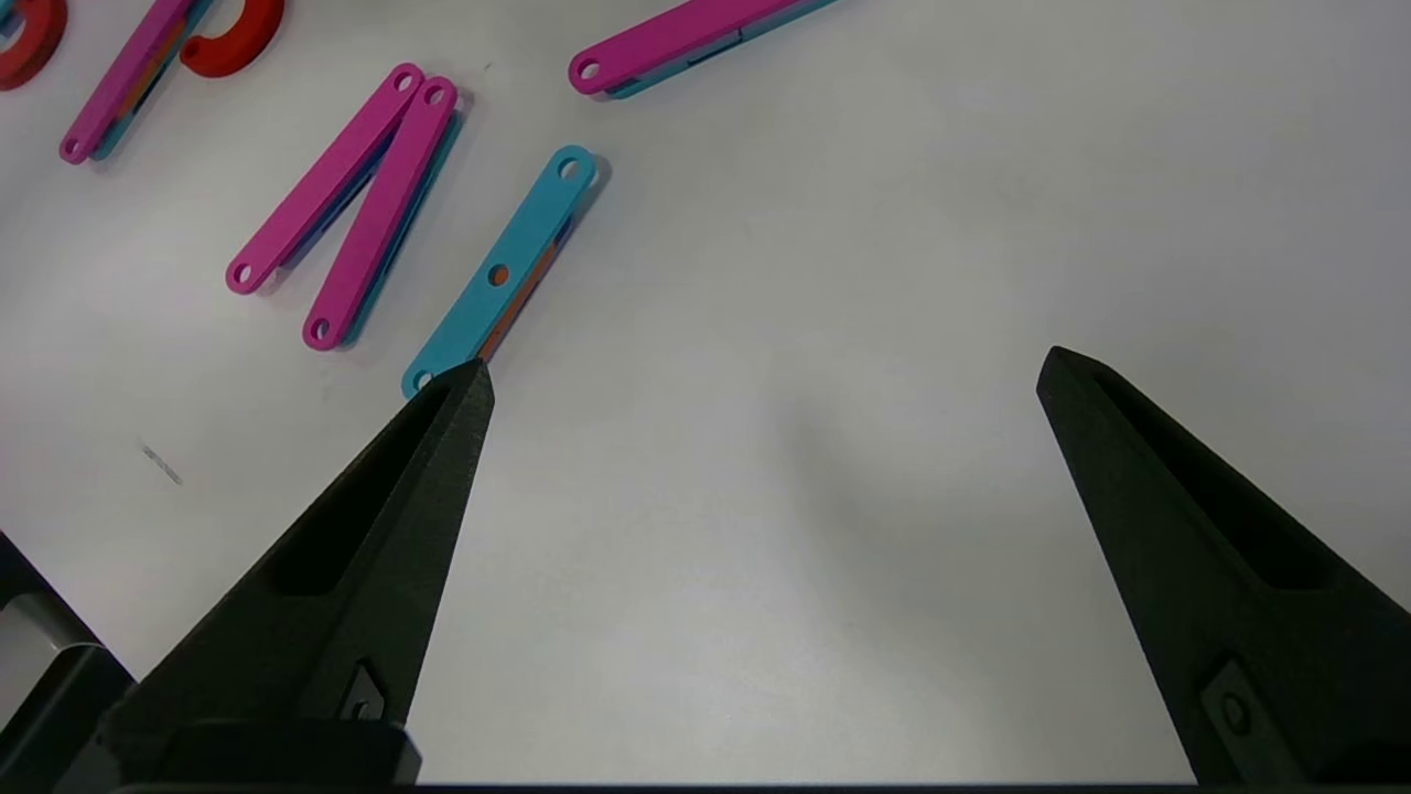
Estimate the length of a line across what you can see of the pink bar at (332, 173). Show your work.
Physical size ≈ 12.9 cm
Edge pixels: (234, 292), (418, 70)
Size in pixels = √((418 − 234)² + (292 − 70)²) = 288 px
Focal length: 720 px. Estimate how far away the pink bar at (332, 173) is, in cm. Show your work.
Depth = focal length × physical size / size in pixels = 720 × 12.9 / 288 = 32.2 cm
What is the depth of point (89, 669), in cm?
37.1
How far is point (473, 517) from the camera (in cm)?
26.9
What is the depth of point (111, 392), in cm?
34.1
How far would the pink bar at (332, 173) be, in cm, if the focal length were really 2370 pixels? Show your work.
Depth = focal length × physical size / size in pixels = 2370 × 12.9 / 288 = 106.2 cm
